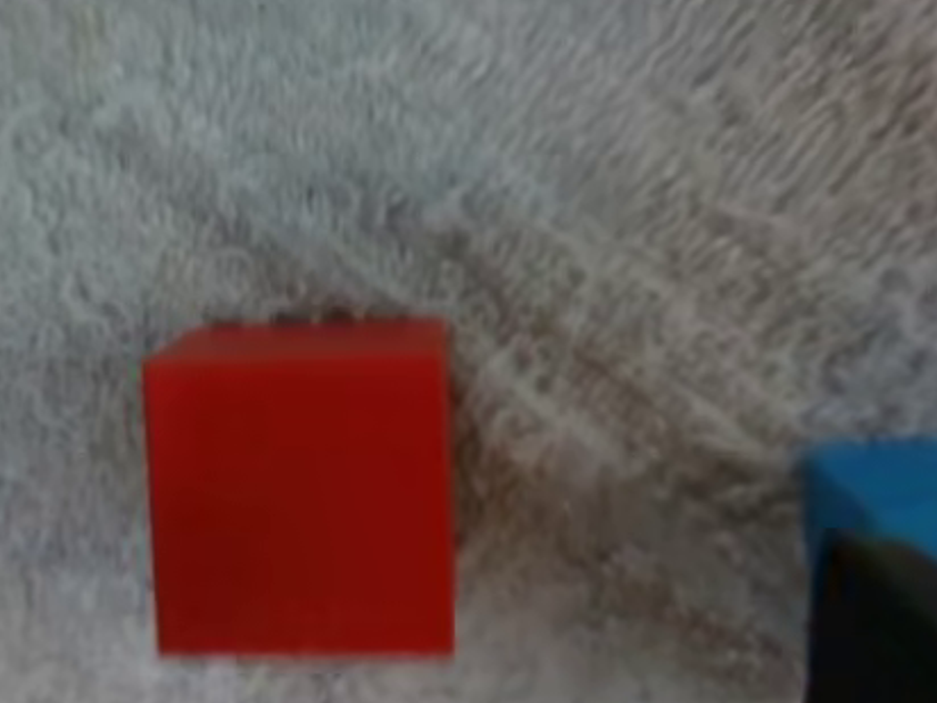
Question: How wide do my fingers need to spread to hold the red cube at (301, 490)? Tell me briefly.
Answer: The estimated width of the red cube at (301, 490) is 3.8 cm.

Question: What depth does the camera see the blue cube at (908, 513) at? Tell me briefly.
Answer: Measured from the camera, the blue cube at (908, 513) is 17.7 cm away.

